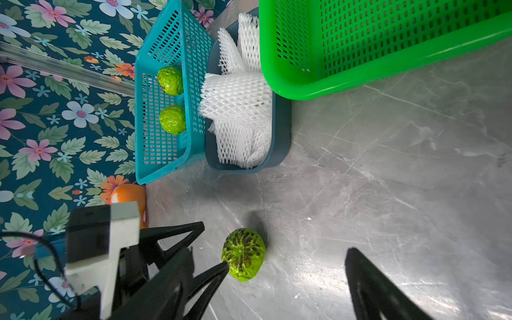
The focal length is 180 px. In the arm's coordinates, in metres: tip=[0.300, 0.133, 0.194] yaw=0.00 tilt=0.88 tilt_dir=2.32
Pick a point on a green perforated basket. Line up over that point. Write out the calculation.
Green perforated basket: at (335, 44)
Going straight down, the gripper lands at: (355, 213)
Gap right in the image ≈ -0.011 m
Gap up in the image ≈ 0.224 m
Image right, in the arm's axes = (cos(yaw), sin(yaw)) = (cos(0.00), sin(0.00)) = (1.000, 0.000)
Image up, in the arm's axes = (-sin(yaw), cos(yaw)) = (0.000, 1.000)
Move = gap right · image right + gap up · image up = -0.011 · (1.000, 0.000) + 0.224 · (0.000, 1.000) = (-0.011, 0.224) m
Target = tip + move = (0.300, 0.133) + (-0.011, 0.224) = (0.289, 0.357) m
Distance to move = √((-0.011)² + 0.224²) = 0.224 m
Lined up to begin with (within 0.02 m)? 0.224 ≥ 0.02, so no
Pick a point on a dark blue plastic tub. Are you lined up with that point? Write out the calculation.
Dark blue plastic tub: at (281, 104)
Going straight down, the gripper lands at: (355, 213)
Gap right in the image ≈ -0.079 m
Gap up in the image ≈ 0.143 m
Image right, in the arm's axes = (cos(yaw), sin(yaw)) = (cos(0.00), sin(0.00)) = (1.000, 0.000)
Image up, in the arm's axes = (-sin(yaw), cos(yaw)) = (0.000, 1.000)
Move = gap right · image right + gap up · image up = -0.079 · (1.000, 0.000) + 0.143 · (0.000, 1.000) = (-0.079, 0.143) m
Target = tip + move = (0.300, 0.133) + (-0.079, 0.143) = (0.221, 0.276) m
Distance to move = √((-0.079)² + 0.143²) = 0.163 m
Lined up (within 0.02 m)? 0.163 ≥ 0.02, so no
